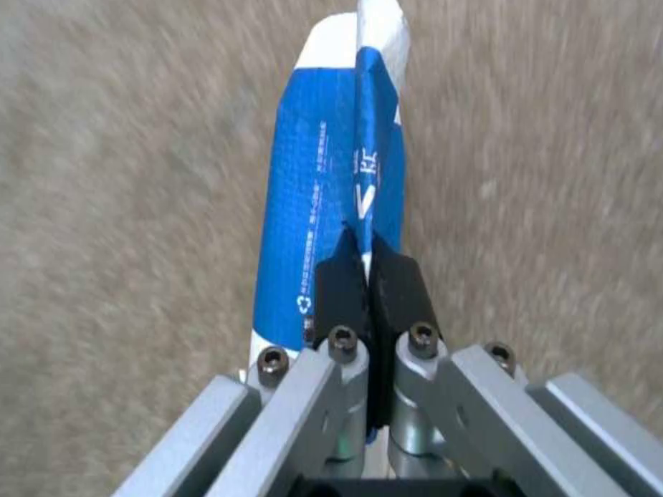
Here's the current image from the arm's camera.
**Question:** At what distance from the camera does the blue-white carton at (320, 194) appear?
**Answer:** 135 mm.

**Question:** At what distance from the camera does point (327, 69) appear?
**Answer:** 139 mm.

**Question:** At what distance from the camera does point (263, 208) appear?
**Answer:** 155 mm.

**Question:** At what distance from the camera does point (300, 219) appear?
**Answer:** 136 mm.

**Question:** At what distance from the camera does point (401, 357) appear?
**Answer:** 92 mm.

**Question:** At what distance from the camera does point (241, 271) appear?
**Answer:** 149 mm.

